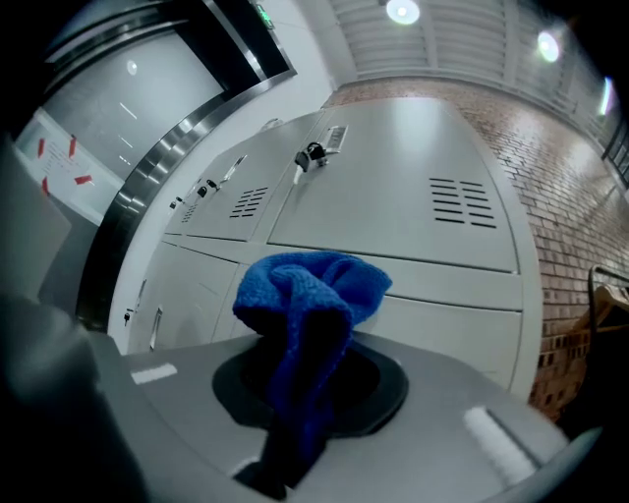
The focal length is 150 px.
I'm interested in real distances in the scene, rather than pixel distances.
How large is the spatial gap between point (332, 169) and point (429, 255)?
0.523 ft

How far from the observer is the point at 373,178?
15.4 cm

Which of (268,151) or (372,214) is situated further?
(268,151)

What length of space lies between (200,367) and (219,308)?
135 mm

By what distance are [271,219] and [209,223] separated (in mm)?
173

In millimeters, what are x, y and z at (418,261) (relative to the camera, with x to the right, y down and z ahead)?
(80, 8, 103)

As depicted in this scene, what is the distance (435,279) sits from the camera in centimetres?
9.2

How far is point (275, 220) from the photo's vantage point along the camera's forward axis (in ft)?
0.598

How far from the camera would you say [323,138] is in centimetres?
24.1

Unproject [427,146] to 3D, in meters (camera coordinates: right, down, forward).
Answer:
(0.150, -0.141, 0.147)

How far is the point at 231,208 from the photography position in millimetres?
245

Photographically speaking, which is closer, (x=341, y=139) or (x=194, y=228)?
(x=341, y=139)

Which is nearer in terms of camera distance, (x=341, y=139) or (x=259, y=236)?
(x=259, y=236)

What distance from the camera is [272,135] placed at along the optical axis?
0.367 metres

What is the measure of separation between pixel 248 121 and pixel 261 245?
2.967 feet

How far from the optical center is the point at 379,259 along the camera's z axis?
115 mm

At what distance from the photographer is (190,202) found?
40.6 cm
